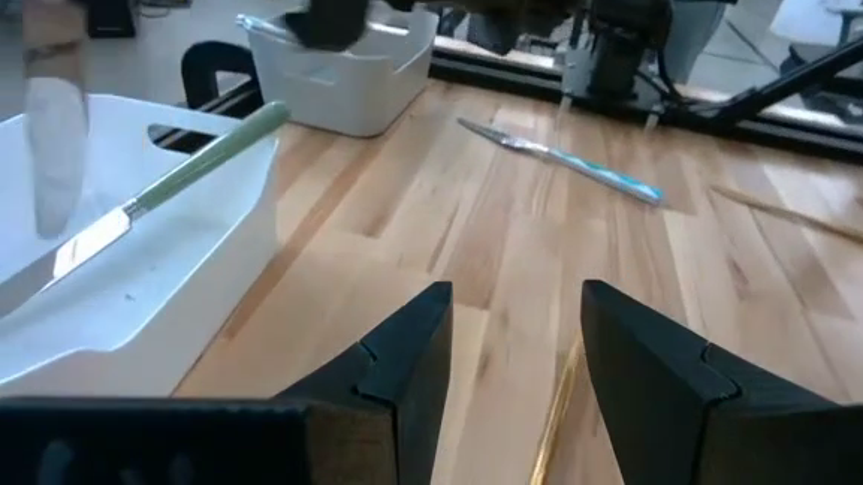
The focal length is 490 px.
To aim at the brown utensil located at (555,410), where should the TCP go, across and up or down in centimetres?
Answer:
Go 3.0 centimetres to the right and 12.8 centimetres down.
22 centimetres forward along the gripper axis — would that still leave it short of the brown utensil located at (555,410)?
Answer:
no
